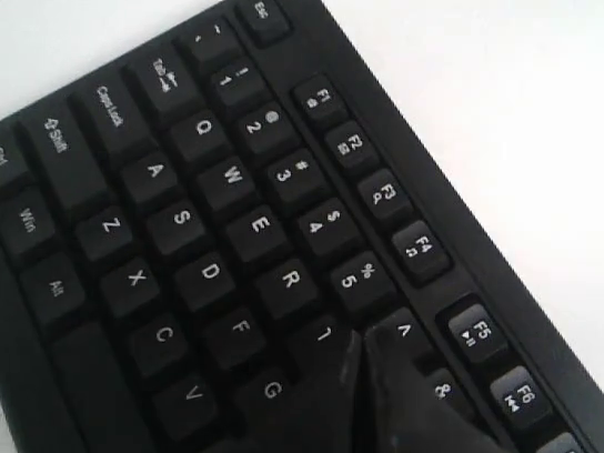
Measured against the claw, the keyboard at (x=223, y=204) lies left.
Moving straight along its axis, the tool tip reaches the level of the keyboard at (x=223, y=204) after 0.055m.
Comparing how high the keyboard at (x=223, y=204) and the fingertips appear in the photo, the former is higher.
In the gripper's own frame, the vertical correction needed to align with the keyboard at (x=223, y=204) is 0.028m up.
